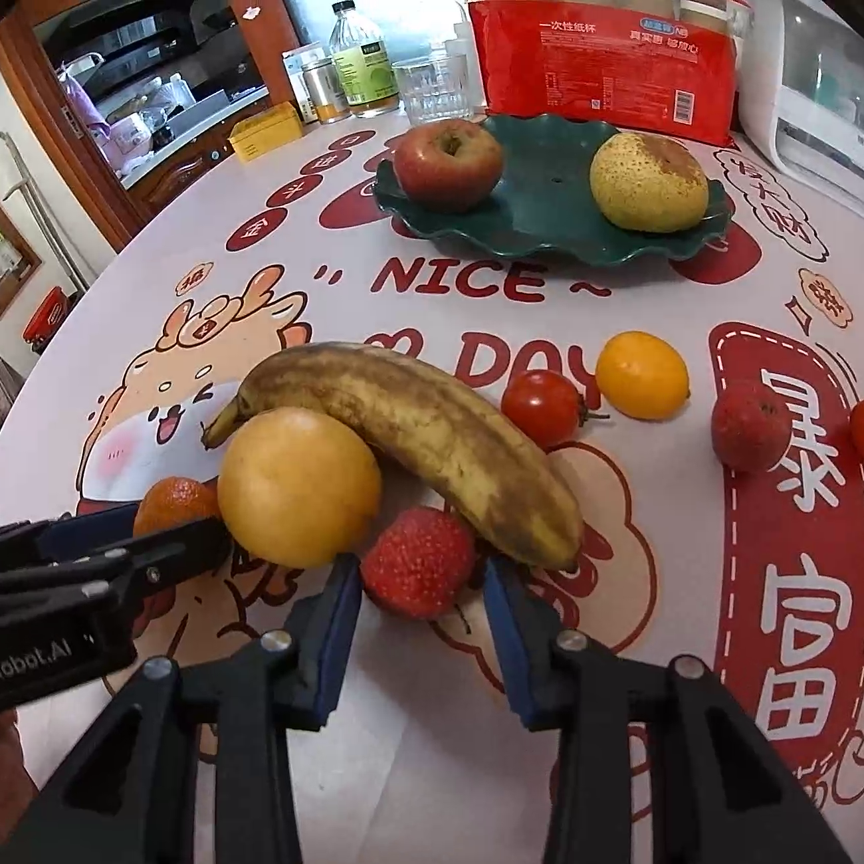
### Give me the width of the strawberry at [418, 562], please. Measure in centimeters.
2.8 centimeters

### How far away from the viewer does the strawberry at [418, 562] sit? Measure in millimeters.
107 millimeters

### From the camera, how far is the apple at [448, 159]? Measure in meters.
0.182 meters

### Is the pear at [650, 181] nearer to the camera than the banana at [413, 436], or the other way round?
the banana

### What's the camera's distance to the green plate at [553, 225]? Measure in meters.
0.198 meters

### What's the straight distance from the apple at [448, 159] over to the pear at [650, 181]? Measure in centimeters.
11.0 centimeters

